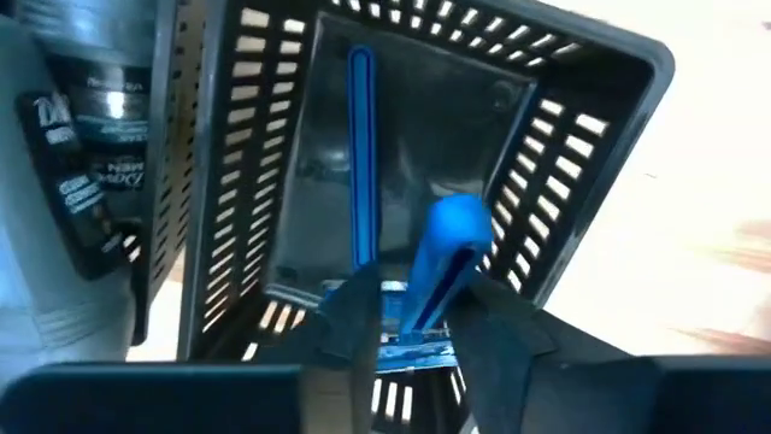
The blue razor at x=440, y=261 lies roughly 35 mm from the fingertips.
